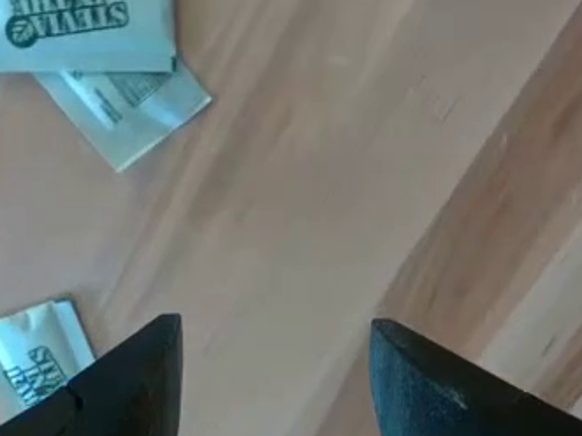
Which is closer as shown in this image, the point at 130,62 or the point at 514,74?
the point at 130,62

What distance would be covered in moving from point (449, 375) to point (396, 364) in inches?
0.45

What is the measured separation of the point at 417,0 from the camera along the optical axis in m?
0.175

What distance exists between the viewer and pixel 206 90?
17.0 cm

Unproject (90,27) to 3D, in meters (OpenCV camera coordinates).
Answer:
(-0.057, -0.054, 0.158)

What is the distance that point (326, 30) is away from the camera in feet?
0.565

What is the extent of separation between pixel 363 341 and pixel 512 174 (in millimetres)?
73

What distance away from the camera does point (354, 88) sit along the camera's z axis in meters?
0.178

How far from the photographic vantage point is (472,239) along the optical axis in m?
0.196

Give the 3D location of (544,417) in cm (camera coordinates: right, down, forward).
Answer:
(3.0, 2.4, 7.1)

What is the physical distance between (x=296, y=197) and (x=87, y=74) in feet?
0.239

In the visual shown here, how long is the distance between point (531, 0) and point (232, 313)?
133mm

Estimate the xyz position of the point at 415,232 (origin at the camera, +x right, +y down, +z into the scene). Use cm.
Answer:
(4.0, 0.5, 19.2)

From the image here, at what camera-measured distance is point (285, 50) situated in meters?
0.172

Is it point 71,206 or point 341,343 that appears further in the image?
point 341,343

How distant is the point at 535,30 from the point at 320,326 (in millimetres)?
113

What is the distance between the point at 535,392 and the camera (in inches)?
8.42

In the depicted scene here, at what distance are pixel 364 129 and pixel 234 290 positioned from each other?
6.6cm

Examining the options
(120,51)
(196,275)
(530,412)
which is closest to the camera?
(530,412)

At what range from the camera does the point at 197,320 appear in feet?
0.610

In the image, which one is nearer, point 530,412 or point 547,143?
point 530,412

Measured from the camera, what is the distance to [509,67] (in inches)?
7.25

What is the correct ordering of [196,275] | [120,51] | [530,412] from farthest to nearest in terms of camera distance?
[196,275] > [120,51] > [530,412]
